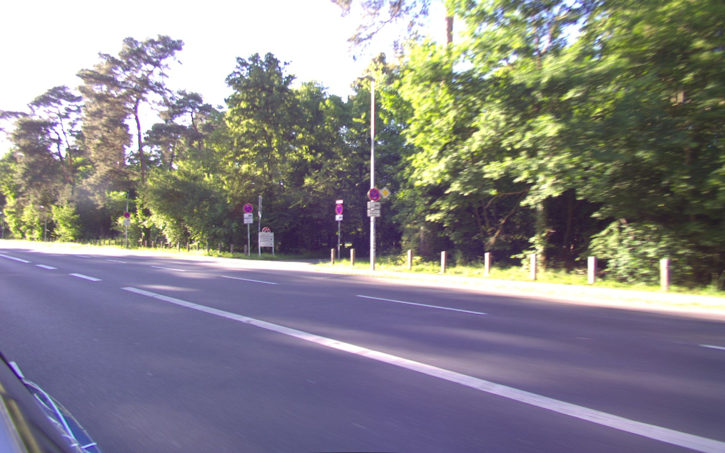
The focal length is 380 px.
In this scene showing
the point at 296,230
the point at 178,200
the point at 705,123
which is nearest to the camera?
the point at 705,123

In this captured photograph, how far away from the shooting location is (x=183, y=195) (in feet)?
103

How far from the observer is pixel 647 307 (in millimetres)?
7241

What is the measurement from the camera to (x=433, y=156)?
14.7 metres

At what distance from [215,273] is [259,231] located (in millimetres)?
10811

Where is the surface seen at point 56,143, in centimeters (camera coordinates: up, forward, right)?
(1056, 5017, -3997)

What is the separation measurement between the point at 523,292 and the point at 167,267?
14184 mm

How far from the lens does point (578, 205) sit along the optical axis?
17878mm

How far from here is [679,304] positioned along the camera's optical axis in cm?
766

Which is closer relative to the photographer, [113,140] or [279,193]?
[279,193]

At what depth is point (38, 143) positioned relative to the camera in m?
48.7

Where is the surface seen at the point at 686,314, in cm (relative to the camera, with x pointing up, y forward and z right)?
(-154, 672, 588)

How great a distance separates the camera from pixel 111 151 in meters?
36.7

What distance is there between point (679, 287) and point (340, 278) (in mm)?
9757

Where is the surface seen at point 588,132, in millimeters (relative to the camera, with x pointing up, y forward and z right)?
(2568, 10718, 6591)

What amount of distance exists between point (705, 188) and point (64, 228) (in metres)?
64.1

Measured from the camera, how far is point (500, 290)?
952 centimetres

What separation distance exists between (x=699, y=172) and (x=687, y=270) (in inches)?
116

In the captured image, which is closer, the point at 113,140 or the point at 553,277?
the point at 553,277

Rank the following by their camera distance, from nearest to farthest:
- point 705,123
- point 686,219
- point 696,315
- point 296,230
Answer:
point 696,315 < point 705,123 < point 686,219 < point 296,230

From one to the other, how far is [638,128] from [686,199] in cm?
299

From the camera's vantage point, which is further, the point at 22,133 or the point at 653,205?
the point at 22,133

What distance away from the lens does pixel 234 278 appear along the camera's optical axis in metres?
12.3
